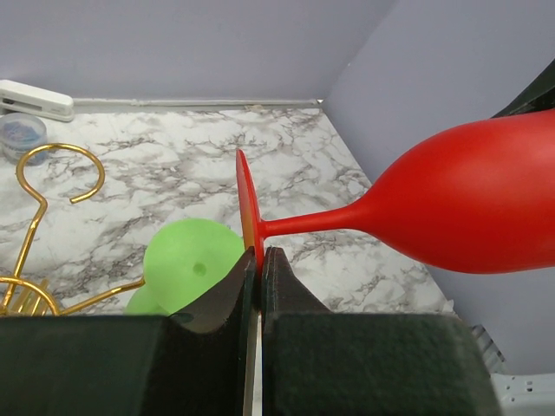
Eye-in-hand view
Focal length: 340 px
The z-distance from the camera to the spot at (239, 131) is 78 cm.
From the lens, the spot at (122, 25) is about 55 cm away.
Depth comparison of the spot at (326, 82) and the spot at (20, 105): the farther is the spot at (326, 82).
